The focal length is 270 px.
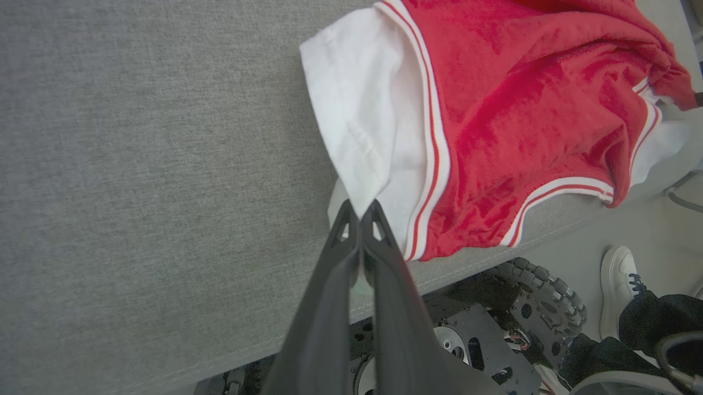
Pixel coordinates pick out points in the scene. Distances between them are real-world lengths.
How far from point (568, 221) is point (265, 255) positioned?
27.5cm

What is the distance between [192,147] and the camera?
12.7 cm

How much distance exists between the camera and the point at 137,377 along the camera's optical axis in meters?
0.125

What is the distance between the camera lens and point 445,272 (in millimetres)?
202

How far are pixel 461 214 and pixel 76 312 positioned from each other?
20.9cm

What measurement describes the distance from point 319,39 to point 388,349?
0.132 m

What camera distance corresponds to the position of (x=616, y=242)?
79.7 centimetres

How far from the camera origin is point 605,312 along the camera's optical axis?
715 mm

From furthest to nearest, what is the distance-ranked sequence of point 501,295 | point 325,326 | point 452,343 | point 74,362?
1. point 501,295
2. point 452,343
3. point 74,362
4. point 325,326

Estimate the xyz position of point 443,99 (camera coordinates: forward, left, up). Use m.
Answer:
(0.160, -0.056, 0.054)

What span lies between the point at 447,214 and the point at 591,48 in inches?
7.31

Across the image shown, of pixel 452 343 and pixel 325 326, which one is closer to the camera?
pixel 325 326

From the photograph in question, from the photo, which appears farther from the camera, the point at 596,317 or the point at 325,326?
the point at 596,317

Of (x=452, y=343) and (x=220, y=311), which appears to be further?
(x=452, y=343)

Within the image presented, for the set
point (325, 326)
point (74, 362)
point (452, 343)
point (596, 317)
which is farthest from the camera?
point (596, 317)

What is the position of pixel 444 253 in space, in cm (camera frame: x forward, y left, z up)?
(18.0, -6.4, -4.4)

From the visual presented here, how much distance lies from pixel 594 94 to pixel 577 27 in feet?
0.201

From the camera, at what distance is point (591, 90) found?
21.3 cm

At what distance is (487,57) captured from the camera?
0.558 feet

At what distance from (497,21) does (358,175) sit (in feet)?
0.540

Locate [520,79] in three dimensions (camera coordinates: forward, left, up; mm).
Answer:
(188, -122, 78)

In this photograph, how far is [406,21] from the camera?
5.42 inches

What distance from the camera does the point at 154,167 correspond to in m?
0.122
